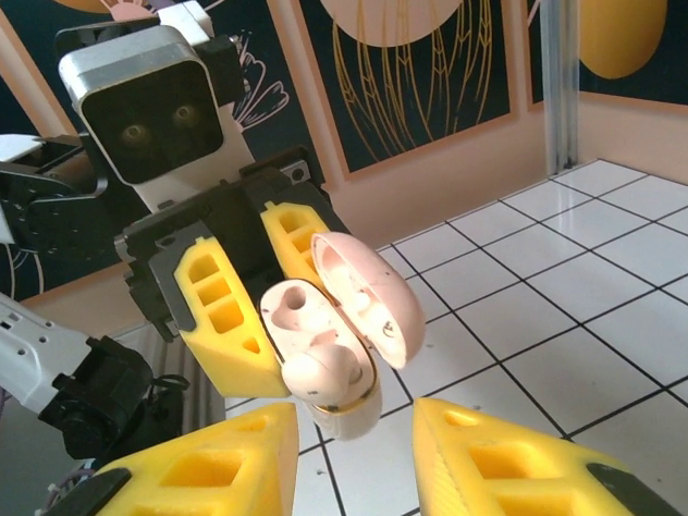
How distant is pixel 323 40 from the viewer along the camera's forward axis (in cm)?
62.6

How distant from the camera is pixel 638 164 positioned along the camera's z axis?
0.677 meters

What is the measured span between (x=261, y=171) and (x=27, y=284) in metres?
0.645

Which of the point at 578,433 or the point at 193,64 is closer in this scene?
the point at 193,64

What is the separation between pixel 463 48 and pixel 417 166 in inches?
7.72

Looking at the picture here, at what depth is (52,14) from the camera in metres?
0.525

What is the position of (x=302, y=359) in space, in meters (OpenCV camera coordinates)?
(-0.011, 0.027, 0.113)

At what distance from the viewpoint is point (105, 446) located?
0.387 m

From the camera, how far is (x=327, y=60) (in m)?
0.638

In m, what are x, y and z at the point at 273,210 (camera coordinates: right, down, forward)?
(-0.028, -0.019, 0.172)

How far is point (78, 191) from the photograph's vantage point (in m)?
0.249

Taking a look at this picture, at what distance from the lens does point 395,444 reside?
0.402m

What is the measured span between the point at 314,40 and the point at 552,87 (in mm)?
422

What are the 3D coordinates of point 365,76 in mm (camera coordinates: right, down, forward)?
(33, -279, 664)

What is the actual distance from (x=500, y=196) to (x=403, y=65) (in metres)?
0.275

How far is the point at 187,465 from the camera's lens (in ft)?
0.228

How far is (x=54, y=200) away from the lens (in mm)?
244

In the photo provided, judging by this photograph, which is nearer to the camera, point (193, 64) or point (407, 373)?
point (193, 64)

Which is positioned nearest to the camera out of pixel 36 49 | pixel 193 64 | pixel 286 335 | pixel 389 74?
pixel 286 335

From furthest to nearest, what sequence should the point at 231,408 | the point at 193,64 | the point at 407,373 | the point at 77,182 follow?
the point at 231,408, the point at 407,373, the point at 77,182, the point at 193,64

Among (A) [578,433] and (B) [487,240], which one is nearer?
(A) [578,433]

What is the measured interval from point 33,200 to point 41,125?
1.373 ft

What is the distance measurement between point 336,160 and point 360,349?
0.615 metres
